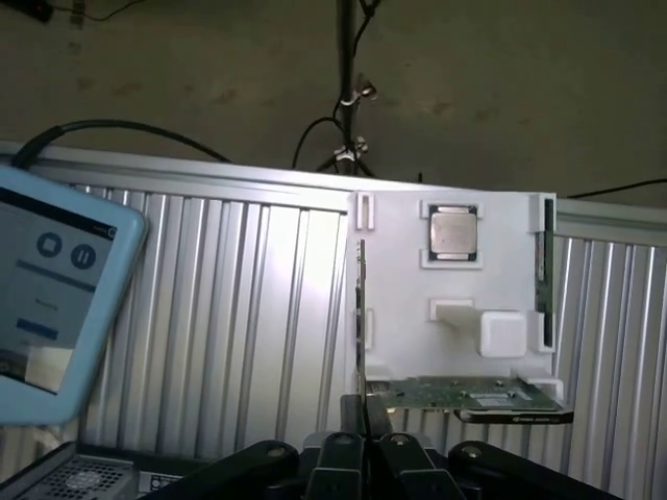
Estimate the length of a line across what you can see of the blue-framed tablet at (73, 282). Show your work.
True size ≈ 21.1 cm
Opposite edges: (73, 190), (73, 417)
Apparent size = 417 − 190 = 227 px
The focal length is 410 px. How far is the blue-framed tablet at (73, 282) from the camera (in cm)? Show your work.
Depth = focal length × true size / apparent size = 410 × 21.1 / 227 = 38.1 cm
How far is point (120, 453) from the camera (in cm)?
40.1
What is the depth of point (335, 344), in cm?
40.5
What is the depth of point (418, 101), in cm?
128.3
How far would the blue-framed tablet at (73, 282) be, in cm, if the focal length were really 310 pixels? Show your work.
Depth = focal length × true size / apparent size = 310 × 21.1 / 227 = 28.8 cm
